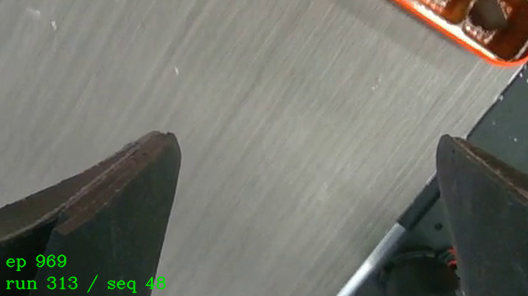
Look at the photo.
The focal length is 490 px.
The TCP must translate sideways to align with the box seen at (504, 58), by 5.1in to the right.
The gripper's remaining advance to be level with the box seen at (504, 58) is 5.4in.
